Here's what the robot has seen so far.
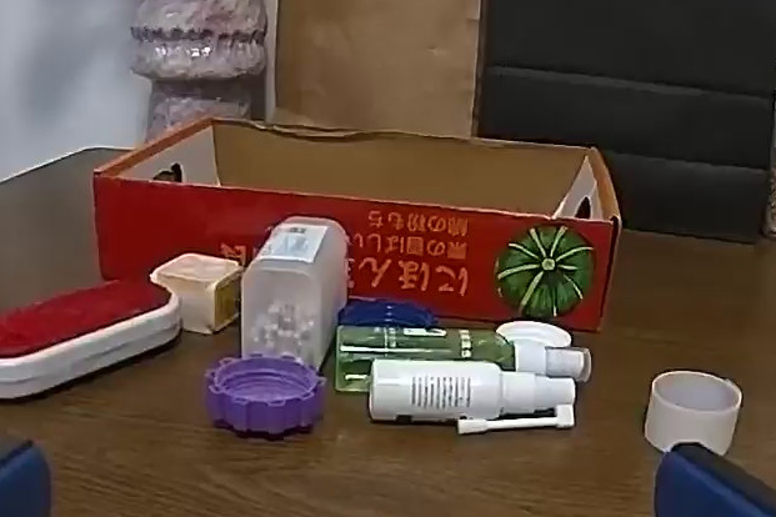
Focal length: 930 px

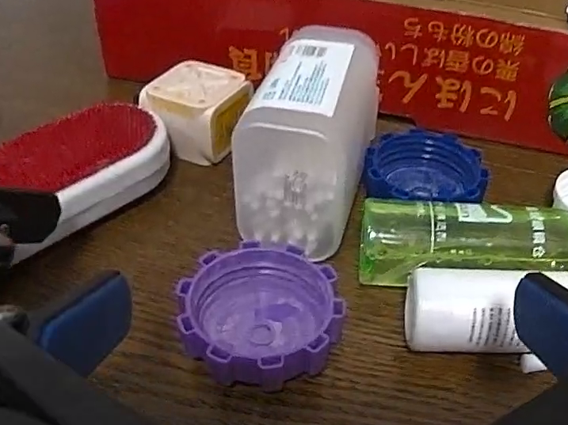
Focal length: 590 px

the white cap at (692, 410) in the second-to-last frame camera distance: 15.7 inches
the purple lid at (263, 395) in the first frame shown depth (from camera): 16.1 inches
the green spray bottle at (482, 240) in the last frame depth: 7.9 inches
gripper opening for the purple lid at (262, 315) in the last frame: 2.1 inches
